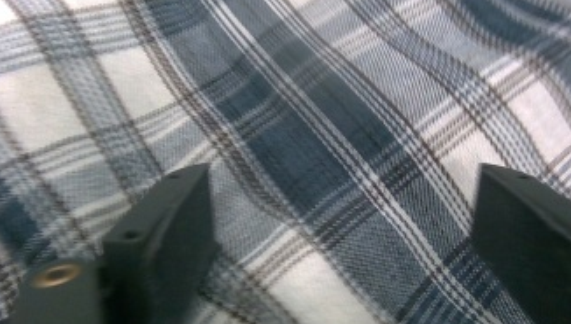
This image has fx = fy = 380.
(1) The spot at pixel x=226, y=265: more than 0.2 m from the lens or not? Return a boolean.
Solution: False
(2) please estimate depth for the spot at pixel x=219, y=312
Solution: About 0.091 m.
(3) What distance is there between the spot at pixel x=219, y=312 and the spot at pixel x=125, y=291?
Solution: About 0.031 m.
